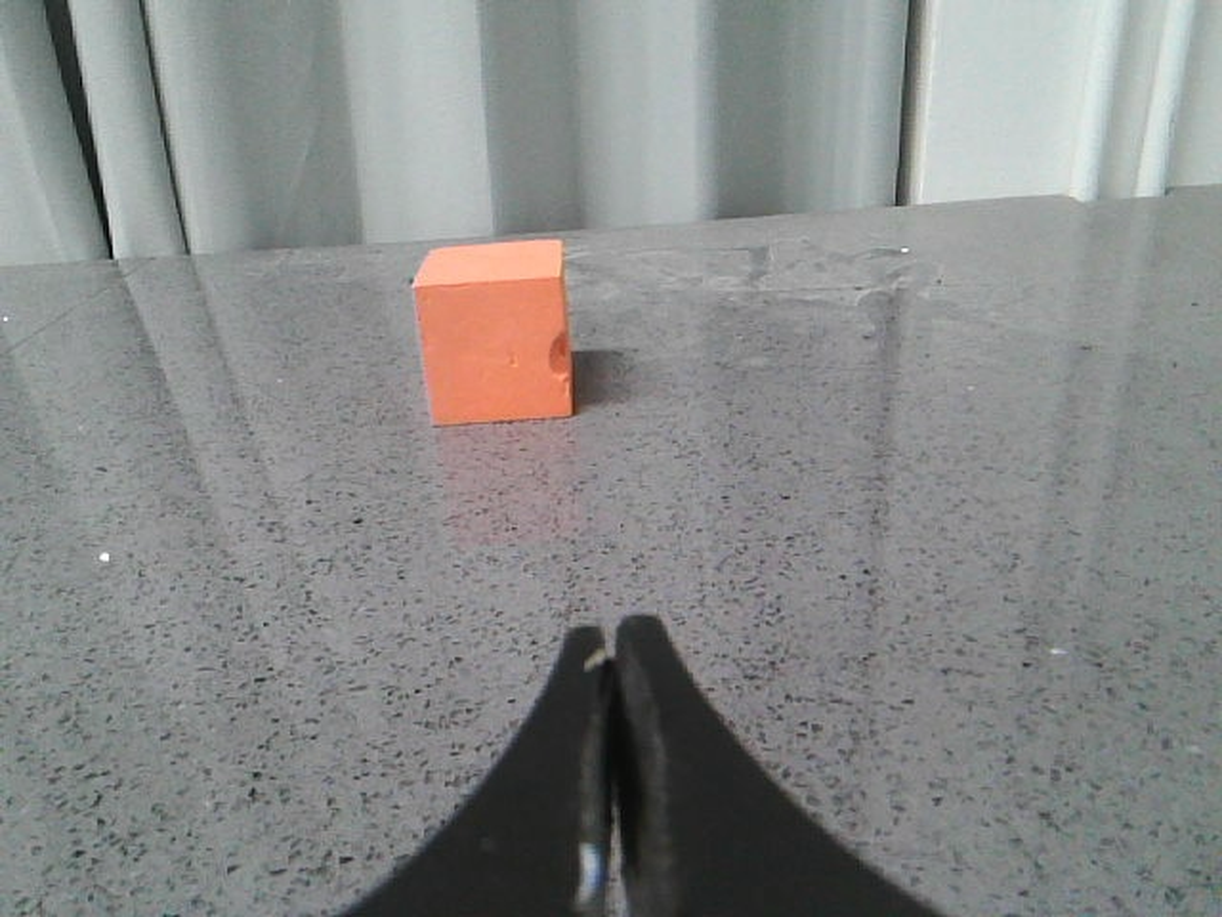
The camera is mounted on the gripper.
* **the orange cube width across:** 2.4 inches
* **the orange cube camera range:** 14.9 inches
